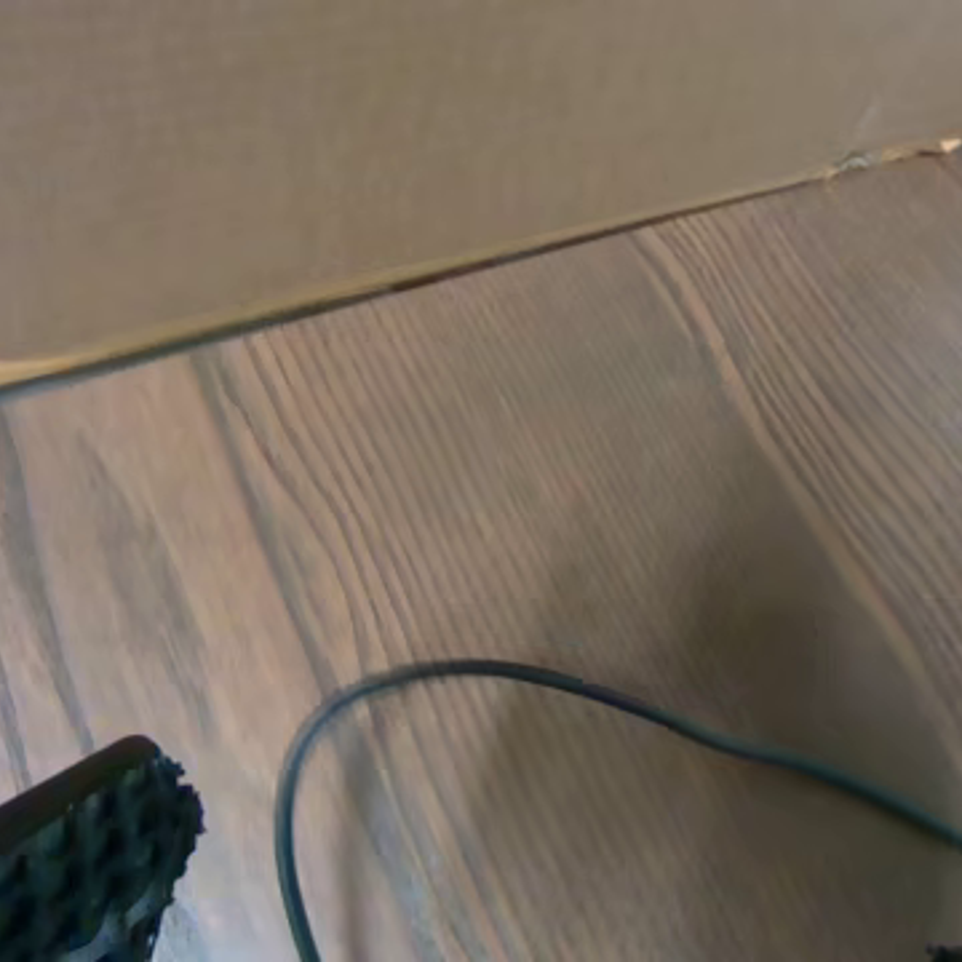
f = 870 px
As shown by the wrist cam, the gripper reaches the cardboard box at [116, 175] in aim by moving up.
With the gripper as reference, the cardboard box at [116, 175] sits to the left.
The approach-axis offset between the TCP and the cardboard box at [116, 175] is 19.3cm.
